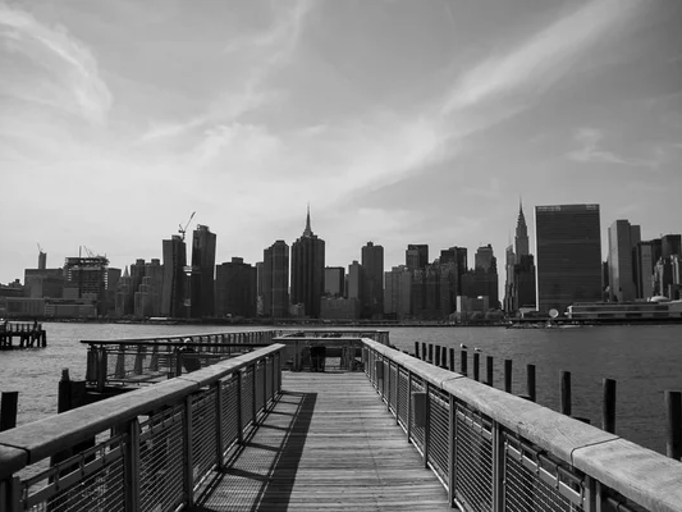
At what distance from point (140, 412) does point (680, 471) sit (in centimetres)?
354

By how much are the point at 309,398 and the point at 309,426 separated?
3.81 meters

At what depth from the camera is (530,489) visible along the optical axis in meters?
4.14

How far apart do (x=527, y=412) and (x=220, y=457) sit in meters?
4.68

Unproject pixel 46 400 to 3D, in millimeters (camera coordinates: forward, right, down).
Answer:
(34096, -16107, 7896)

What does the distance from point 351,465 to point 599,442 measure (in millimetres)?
5303

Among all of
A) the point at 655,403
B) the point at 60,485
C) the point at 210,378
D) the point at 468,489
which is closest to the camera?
the point at 60,485

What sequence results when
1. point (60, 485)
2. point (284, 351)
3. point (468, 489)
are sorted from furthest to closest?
point (284, 351) > point (468, 489) > point (60, 485)

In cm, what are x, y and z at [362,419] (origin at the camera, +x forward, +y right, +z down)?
(1151, 41, 304)

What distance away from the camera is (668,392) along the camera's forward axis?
380 inches

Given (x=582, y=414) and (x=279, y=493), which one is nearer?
(x=279, y=493)

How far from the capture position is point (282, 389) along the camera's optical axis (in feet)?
53.7

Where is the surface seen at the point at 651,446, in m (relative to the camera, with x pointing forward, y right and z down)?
(21.38, 10.84, 6.63)

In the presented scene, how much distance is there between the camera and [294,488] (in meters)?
6.83

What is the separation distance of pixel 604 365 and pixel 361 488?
5528cm

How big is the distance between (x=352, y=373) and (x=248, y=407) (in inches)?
450

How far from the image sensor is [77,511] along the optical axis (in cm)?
379

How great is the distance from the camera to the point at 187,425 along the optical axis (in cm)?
607

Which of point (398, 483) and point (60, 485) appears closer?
point (60, 485)

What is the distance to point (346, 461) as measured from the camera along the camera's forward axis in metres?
8.15

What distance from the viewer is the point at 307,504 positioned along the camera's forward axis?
6.20 meters

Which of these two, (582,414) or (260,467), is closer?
(260,467)

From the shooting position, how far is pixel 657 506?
7.49ft
